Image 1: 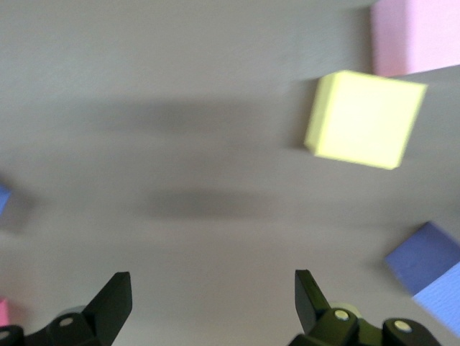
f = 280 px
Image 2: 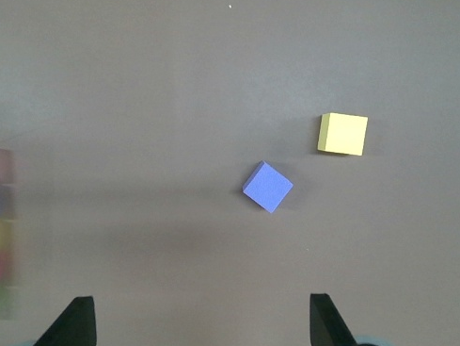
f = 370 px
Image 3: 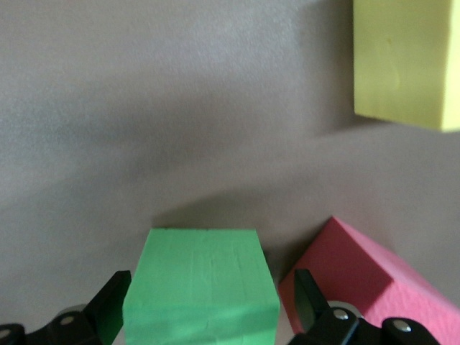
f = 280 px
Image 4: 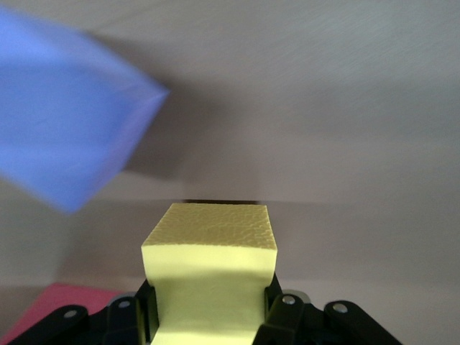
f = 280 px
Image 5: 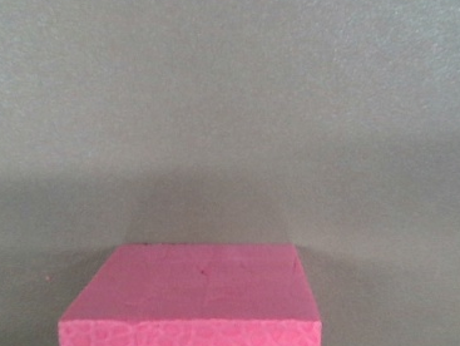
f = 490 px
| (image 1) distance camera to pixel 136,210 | 12.0 in |
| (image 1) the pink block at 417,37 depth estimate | 7.4 in |
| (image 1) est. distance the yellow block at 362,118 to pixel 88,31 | 10.0 in |
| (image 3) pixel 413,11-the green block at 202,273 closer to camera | pixel 413,11 |
